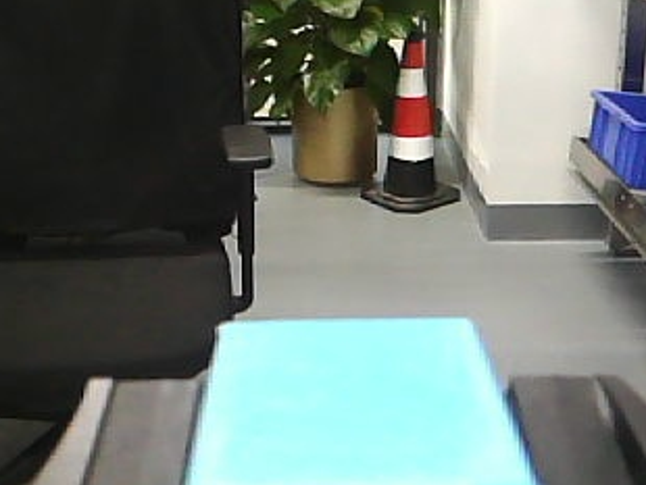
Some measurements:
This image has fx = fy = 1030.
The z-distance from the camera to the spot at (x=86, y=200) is 75.1 in.
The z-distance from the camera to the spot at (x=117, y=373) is 58.5 in.
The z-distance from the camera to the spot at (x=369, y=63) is 118.5 in.
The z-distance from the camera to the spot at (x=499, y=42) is 105.4 in.
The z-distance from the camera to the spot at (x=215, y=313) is 63.8 in.
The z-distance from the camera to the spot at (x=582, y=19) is 103.4 in.
